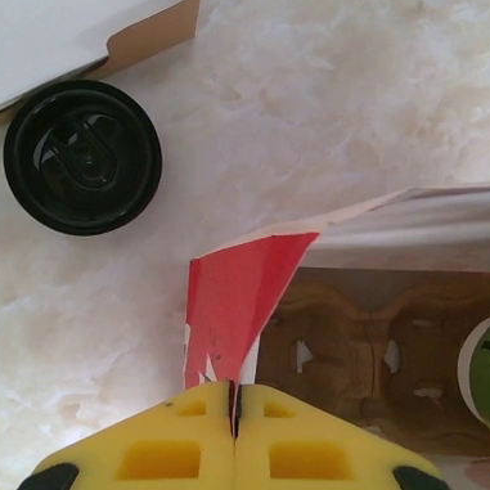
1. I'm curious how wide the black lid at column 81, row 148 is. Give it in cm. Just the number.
8.9
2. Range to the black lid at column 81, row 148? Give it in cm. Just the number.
30.6
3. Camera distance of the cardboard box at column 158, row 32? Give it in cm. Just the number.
30.6
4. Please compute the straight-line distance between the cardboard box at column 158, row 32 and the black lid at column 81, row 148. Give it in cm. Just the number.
8.4
